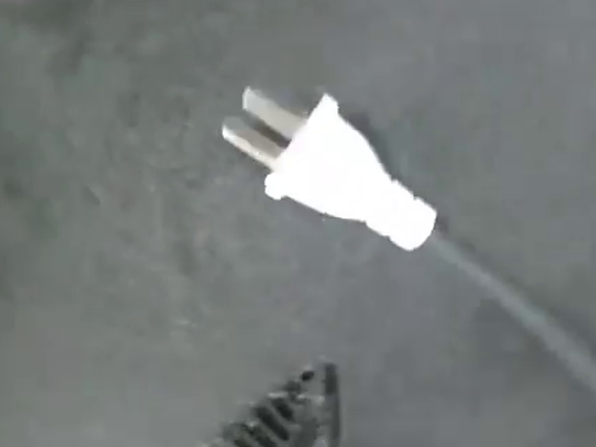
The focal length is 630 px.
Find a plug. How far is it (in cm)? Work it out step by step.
Pixel: (328, 169)
Opposite edges: (248, 88), (379, 233)
Size in the image = √((379 - 248)² + (233 - 88)²) = 195 px
Real size ≈ 4.7 cm
Distance from the camera = focal length · real size / size in the image = 630 · 4.7 / 195 = 15.2 cm
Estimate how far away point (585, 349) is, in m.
0.178
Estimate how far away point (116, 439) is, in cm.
20.0
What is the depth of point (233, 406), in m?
0.192
